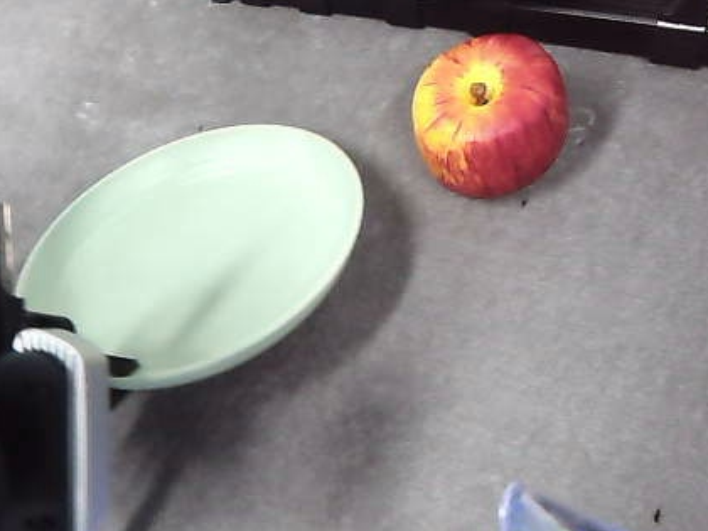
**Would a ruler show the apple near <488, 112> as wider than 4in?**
No.

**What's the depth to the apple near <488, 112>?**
0.343m, roughly.

